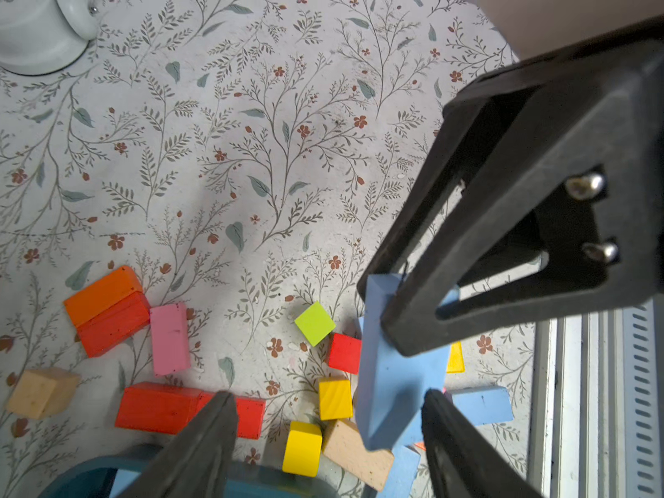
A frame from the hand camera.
The distance between the lens and the light-blue bar at [391, 379] is 3.7 inches.
The distance from the camera to the spot at [44, 173] is 12.0 inches.
Of the spot at [472, 462] and the spot at [225, 261], the shallower in depth is the spot at [472, 462].
